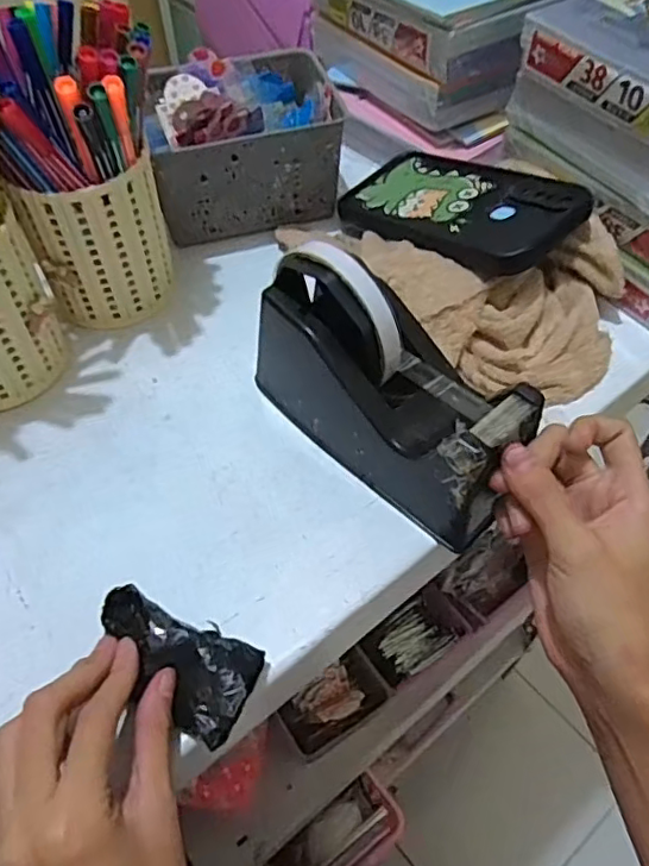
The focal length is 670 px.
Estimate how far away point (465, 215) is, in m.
0.429
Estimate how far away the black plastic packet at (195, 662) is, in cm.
28.6
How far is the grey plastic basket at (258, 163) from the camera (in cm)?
47.7
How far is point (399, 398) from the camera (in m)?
0.304
